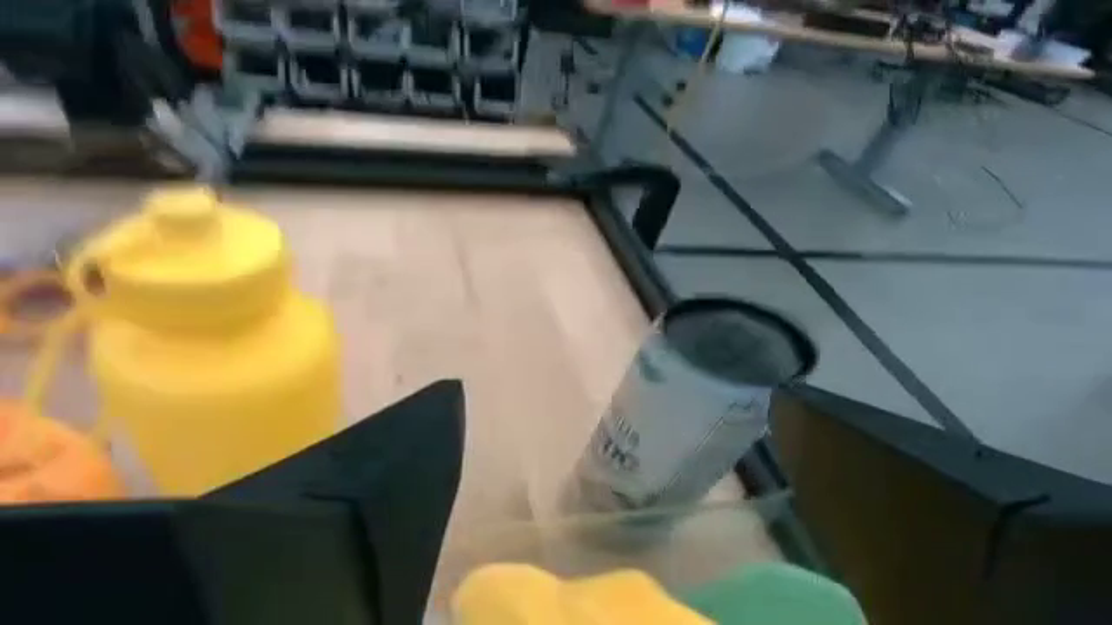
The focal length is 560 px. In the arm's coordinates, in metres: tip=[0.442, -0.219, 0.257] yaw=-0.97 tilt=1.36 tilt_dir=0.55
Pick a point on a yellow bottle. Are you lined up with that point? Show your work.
Yellow bottle: pixel (214, 358)
Going straight down, the gripper lands: below the image
Offset right in the image ~ -0.104 m
Offset up in the image ~ 0.053 m
Image right, in the arm's axes = (cos(yaw), sin(yaw)) = (cos(-0.97), sin(-0.97)) = (0.565, -0.825)
Image up, in the arm's axes = (-sin(yaw), cos(yaw)) = (0.825, 0.565)
Move = offset right * image right + offset up * image up = -0.104 * (0.565, -0.825) + 0.053 * (0.825, 0.565) = (-0.015, 0.116) m
Goal = tip + move = (0.442, -0.219) + (-0.015, 0.116) = (0.427, -0.103) m
Length of the move = sqrt((-0.015)**2 + 0.116**2) = 0.117 m
Lined up (within 0.02 m)? 0.117 >= 0.02, so no
